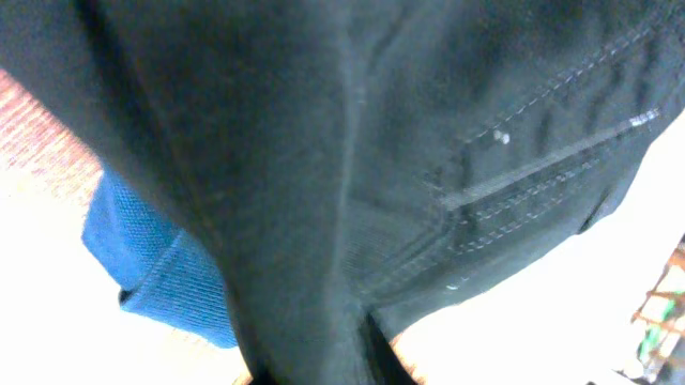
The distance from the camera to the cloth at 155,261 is 115 mm.
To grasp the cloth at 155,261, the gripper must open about 31 mm.
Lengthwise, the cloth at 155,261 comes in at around 67 mm.
